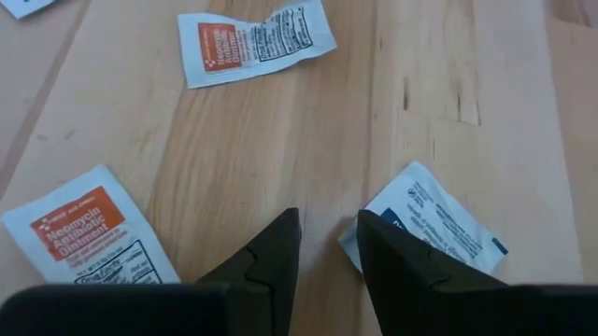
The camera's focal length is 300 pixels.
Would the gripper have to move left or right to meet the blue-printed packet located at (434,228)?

right

